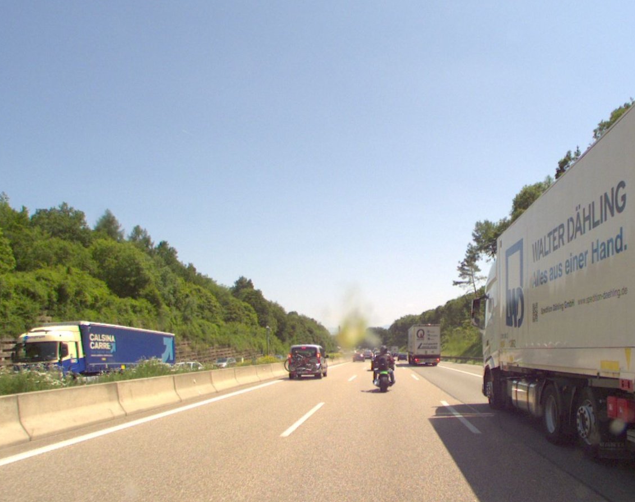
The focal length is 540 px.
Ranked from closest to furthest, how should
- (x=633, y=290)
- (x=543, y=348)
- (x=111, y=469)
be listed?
(x=633, y=290) < (x=111, y=469) < (x=543, y=348)

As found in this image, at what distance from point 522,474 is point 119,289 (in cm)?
7799

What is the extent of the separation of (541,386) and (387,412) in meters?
4.48

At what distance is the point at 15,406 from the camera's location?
32.0ft

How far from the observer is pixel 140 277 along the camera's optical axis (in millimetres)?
78264

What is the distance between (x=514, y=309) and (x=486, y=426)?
235 cm

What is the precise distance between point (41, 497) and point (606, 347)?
6471 millimetres

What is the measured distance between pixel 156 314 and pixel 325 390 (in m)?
60.0

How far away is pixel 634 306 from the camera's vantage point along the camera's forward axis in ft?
17.3

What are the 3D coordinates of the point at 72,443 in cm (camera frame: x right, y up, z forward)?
(-407, -323, 930)

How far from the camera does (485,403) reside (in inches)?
545

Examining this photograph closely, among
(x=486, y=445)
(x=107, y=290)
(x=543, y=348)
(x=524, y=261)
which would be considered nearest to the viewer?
(x=486, y=445)

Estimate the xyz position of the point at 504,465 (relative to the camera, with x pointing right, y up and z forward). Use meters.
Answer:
(2.38, -2.66, 6.35)

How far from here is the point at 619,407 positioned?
5.57 m

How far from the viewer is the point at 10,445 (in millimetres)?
9160

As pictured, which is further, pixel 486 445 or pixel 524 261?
pixel 524 261

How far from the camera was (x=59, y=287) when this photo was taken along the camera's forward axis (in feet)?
176

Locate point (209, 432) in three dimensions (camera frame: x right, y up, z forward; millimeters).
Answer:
(-1999, -3400, 10207)

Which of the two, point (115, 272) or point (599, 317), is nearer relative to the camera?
point (599, 317)

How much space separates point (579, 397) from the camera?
6.90 meters

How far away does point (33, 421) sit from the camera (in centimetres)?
1008

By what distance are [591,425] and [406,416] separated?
5.42 m

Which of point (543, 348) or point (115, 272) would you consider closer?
point (543, 348)
